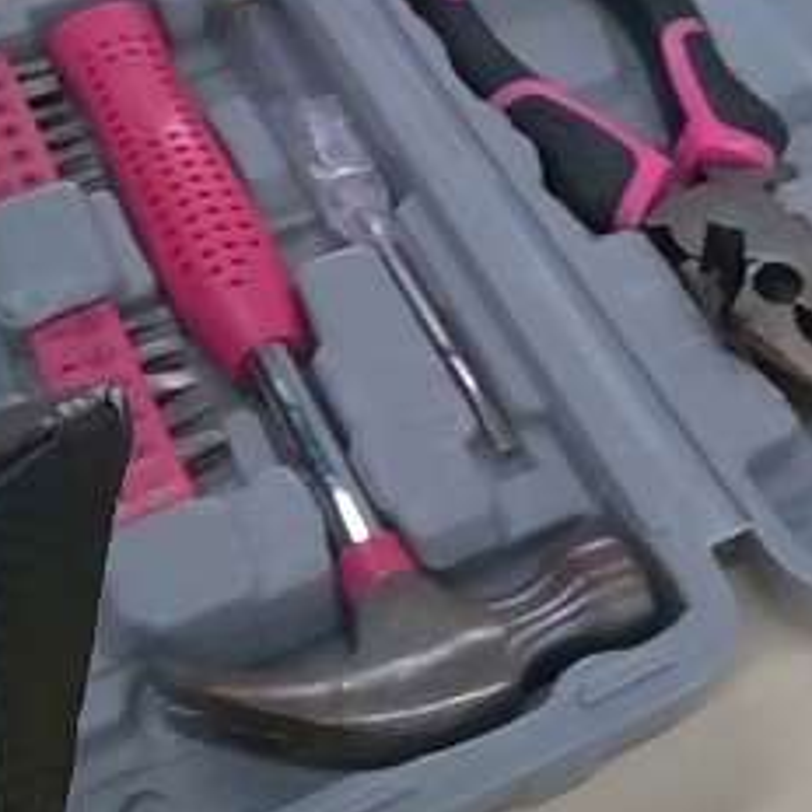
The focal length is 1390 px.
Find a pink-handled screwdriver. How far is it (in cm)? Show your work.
Location: (201, 229)
Opposite edges: (184, 323), (284, 273)
Size in the image = √((284 − 184)² + (323 − 273)²) = 112 px
True size ≈ 2.0 cm
Depth = focal length × true size / size in the image = 1390 × 2.0 / 112 = 24.8 cm
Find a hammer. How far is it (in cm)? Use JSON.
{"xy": [442, 666], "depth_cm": 20.4}
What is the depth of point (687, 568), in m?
0.214
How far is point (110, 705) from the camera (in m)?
0.208
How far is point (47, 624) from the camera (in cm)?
8.5
